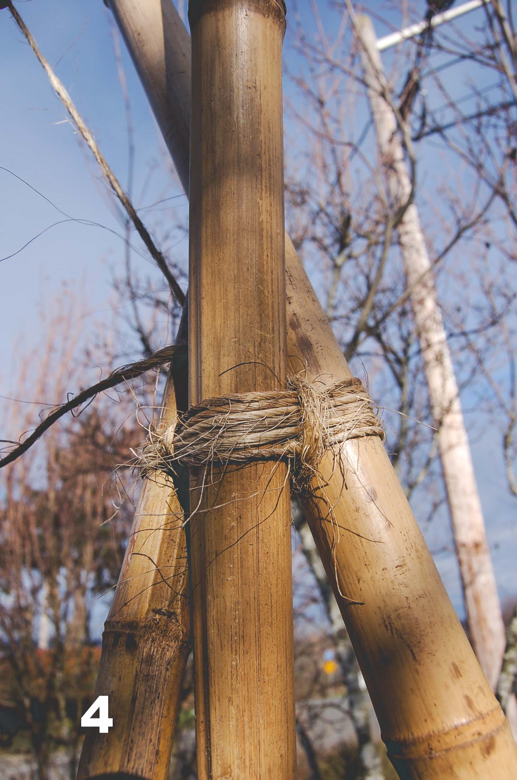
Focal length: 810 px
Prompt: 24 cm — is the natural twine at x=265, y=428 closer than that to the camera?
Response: no

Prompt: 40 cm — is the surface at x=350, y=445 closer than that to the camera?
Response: no

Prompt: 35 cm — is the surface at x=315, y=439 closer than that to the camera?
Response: no

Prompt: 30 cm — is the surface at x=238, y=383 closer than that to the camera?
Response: no

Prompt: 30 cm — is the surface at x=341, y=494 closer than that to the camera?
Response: no

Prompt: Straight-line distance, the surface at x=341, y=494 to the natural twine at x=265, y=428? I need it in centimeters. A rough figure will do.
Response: 7 cm

